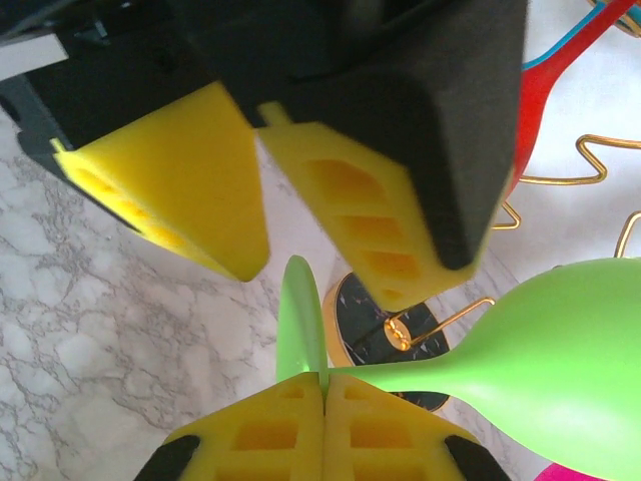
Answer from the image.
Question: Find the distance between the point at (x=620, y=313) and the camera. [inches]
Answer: 4.5 inches

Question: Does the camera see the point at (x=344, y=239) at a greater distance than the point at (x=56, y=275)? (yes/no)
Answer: No

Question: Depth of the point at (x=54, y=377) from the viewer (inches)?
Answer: 8.9 inches

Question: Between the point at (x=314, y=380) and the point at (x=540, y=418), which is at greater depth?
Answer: The point at (x=540, y=418)

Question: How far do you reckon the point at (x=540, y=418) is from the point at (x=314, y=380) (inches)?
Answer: 3.1 inches

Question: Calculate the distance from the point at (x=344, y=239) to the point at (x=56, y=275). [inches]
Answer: 10.2 inches

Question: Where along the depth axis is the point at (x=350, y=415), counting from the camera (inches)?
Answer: 2.8 inches

